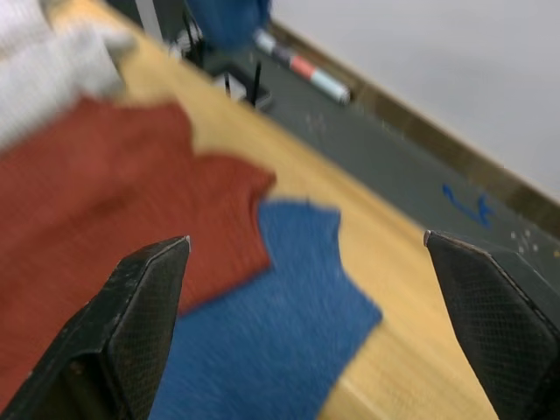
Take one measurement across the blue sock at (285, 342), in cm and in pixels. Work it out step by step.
Actual size: about 7.4 cm
Edges: (217, 298), (337, 377)
Size in the image = sqrt((337 - 217)^2 + (377 - 298)^2) = 144 px
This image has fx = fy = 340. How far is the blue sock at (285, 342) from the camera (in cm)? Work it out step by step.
Distance from the camera = focal length * actual size / size in the image = 340 * 7.4 / 144 = 17.5 cm
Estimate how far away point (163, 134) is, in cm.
23.7
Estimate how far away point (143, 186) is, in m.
0.220
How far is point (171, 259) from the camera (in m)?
0.090
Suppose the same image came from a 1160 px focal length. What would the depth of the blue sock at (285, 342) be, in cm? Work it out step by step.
Distance from the camera = focal length * actual size / size in the image = 1160 * 7.4 / 144 = 59.6 cm
